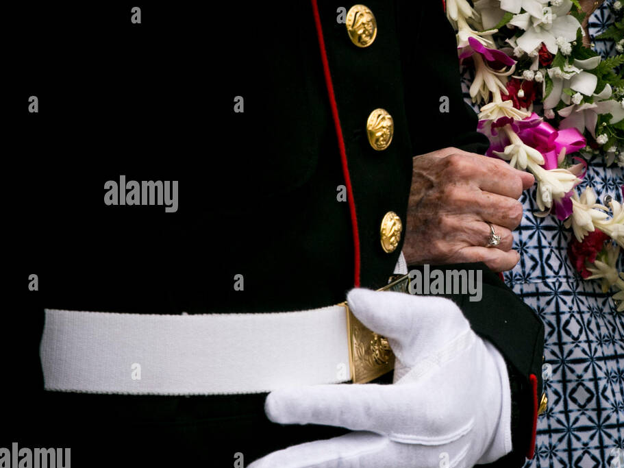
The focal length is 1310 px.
Find the distance between the white uniform belt and the camera. Answer in centimeters.
78

Is the white dress glove more than 200 centimetres from where the picture was taken?
No.

Work out how far the gold belt buckle is from the camera's viewpoint. Answer in centimeters.
84

Need the closer of point (74,271) and point (569,376) to the camera.
point (74,271)

From the viewpoint of this shot, is point (59,75) under 100 centimetres away?
Yes.

